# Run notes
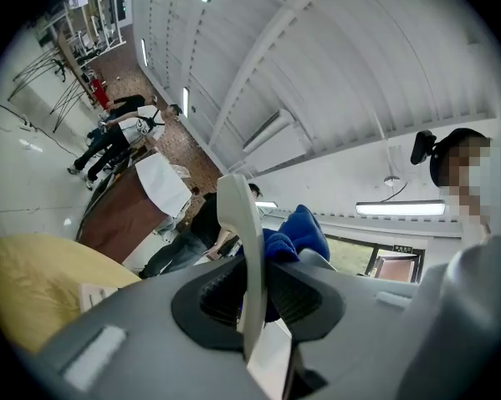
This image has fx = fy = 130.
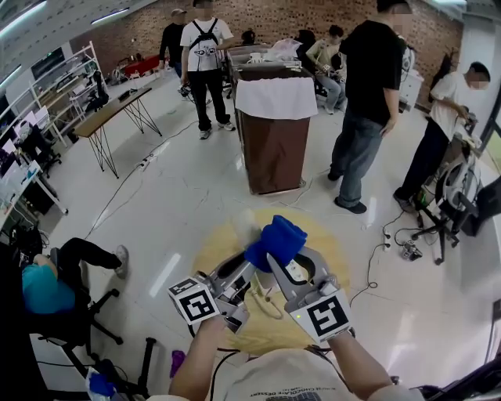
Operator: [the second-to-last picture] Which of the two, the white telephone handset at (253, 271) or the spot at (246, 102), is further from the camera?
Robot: The spot at (246, 102).
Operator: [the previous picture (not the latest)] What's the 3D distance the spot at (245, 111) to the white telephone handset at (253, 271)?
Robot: 9.6 ft.
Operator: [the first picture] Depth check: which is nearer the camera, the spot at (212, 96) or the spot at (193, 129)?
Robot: The spot at (212, 96).
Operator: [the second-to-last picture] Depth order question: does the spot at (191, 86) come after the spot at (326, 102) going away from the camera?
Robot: Yes.
